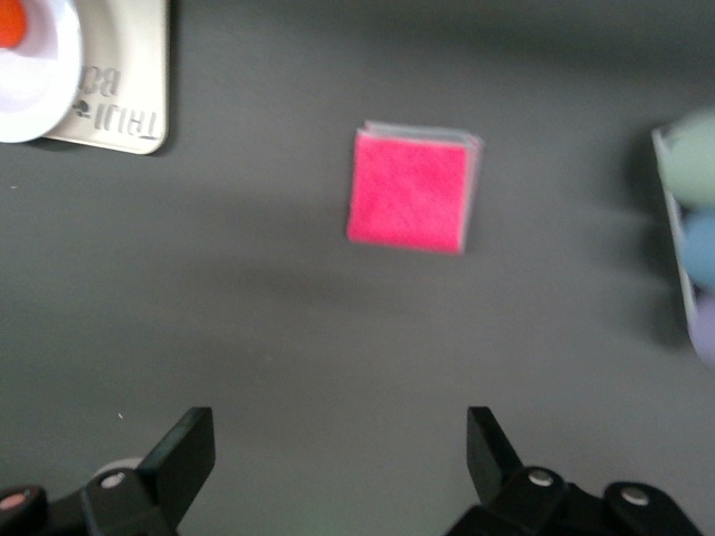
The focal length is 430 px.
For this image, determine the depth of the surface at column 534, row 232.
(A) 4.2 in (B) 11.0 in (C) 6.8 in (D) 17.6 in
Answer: D
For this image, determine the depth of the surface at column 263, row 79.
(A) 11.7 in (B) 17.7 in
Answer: B
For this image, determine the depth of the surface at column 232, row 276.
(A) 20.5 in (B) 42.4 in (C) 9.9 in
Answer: A
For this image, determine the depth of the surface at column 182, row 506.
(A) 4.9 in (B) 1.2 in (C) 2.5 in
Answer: A
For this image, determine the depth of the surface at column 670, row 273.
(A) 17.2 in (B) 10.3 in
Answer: A
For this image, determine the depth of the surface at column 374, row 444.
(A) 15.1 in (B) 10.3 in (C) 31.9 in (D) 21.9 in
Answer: D
